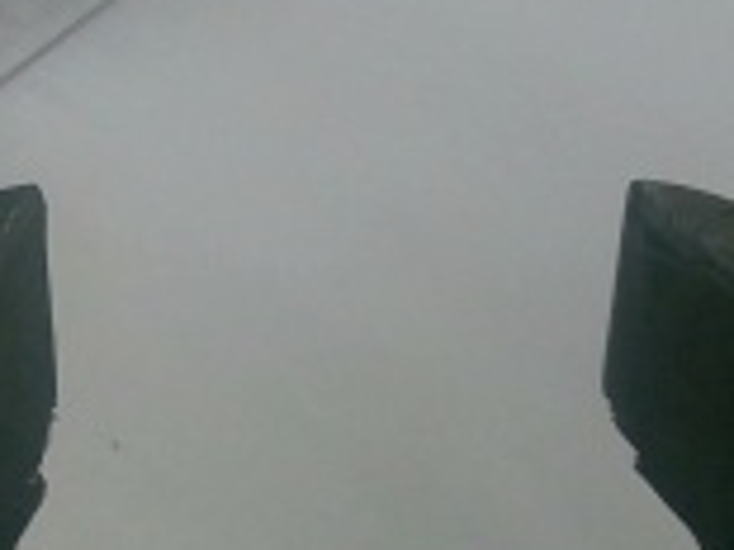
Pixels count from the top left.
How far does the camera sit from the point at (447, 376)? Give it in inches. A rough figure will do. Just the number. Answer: 9
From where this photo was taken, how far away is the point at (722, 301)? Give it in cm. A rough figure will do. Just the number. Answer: 9
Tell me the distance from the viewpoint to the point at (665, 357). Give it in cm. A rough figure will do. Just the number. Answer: 10
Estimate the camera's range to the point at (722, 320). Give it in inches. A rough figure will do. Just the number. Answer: 3
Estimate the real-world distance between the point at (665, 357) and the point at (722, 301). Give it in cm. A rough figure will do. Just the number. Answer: 1
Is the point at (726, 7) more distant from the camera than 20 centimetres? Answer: Yes
